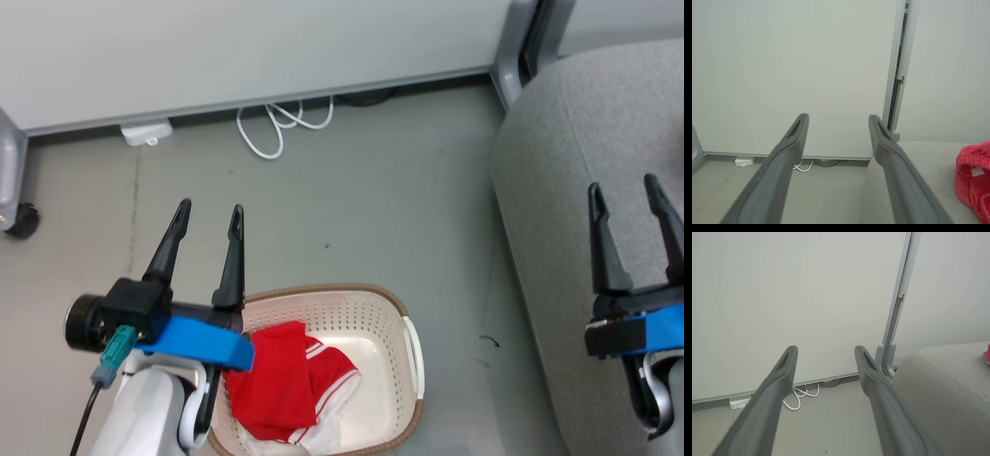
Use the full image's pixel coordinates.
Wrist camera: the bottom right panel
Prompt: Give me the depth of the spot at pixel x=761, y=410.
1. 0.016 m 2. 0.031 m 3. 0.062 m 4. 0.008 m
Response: 3

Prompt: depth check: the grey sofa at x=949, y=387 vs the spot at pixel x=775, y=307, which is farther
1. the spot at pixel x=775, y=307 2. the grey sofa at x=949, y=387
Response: 1

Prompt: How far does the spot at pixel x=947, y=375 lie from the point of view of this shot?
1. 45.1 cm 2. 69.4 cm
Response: 1

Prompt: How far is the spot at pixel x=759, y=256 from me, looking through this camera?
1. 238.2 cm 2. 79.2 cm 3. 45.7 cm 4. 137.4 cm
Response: 3

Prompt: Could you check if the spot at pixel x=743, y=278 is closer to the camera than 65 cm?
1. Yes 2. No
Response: 1

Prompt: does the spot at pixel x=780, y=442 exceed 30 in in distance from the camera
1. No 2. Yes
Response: 1

